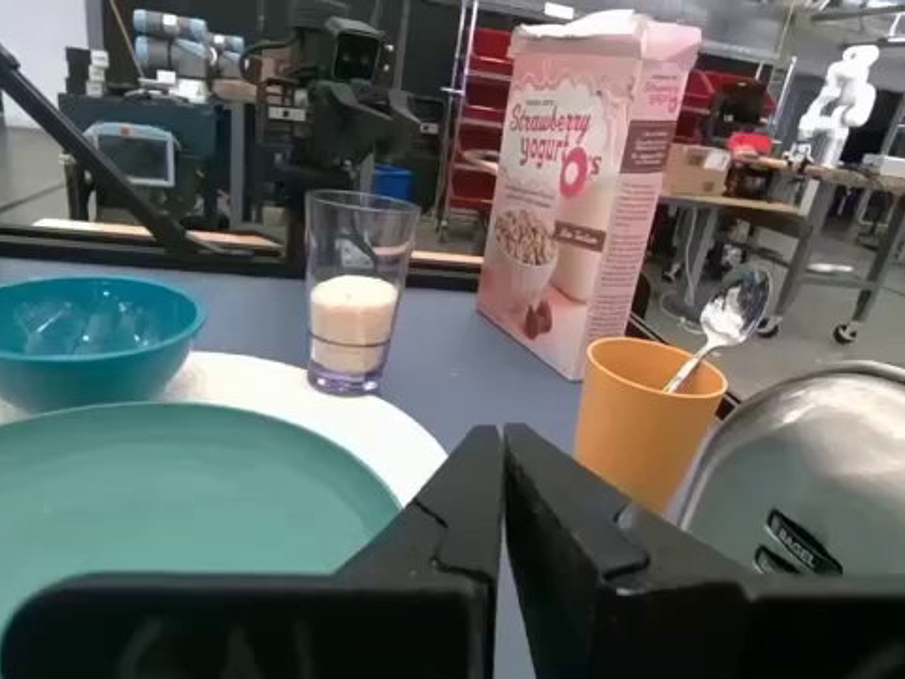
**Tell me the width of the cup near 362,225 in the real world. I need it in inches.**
3 in wide.

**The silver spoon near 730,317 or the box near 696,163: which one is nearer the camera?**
the silver spoon

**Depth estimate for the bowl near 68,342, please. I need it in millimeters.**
The depth is 435 mm.

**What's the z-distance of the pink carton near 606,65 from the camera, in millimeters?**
Around 490 mm.

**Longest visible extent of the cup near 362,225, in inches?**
About 6 in, I think.

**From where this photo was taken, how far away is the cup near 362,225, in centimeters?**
Somewhere near 42 cm.

